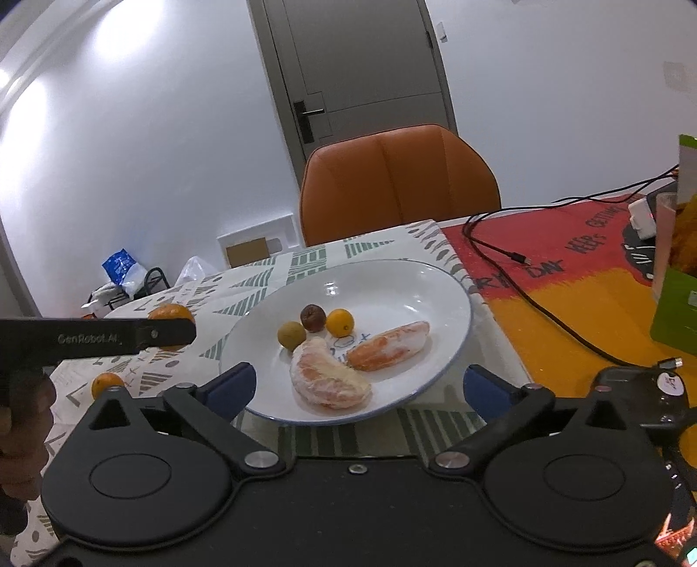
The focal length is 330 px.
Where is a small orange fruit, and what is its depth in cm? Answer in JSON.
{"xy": [340, 323], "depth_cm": 28.0}
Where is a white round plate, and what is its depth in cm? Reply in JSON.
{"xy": [386, 294], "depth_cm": 30.9}
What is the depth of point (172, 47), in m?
1.193
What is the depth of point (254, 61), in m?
1.302
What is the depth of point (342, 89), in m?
1.408
